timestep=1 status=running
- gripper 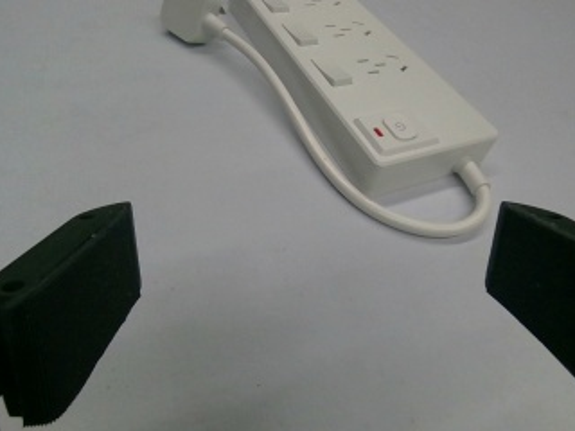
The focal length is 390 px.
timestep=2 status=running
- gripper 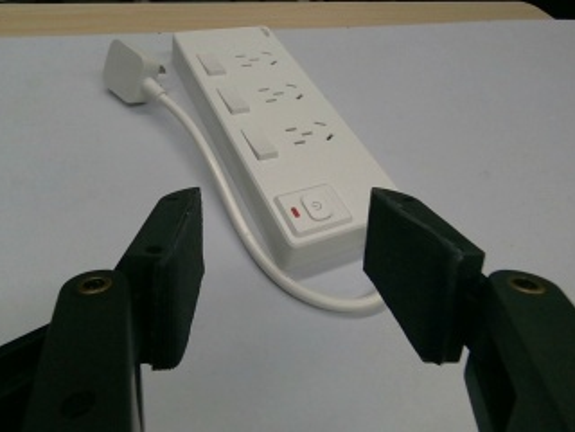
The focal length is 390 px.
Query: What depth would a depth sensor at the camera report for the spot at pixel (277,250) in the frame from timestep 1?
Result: 7.1 in.
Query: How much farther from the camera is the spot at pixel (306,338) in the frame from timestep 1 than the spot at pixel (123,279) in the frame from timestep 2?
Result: 3.3 in.
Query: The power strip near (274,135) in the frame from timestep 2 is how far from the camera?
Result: 10.0 in.
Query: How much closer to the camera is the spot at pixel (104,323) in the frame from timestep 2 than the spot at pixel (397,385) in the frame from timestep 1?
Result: 3.5 in.
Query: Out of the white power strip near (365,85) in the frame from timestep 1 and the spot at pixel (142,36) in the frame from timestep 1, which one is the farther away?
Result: The spot at pixel (142,36) in the frame from timestep 1.
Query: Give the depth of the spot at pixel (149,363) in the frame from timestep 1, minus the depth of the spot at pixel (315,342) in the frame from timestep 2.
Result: -2.3 in.
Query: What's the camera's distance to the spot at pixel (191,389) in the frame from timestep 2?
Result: 6.9 in.
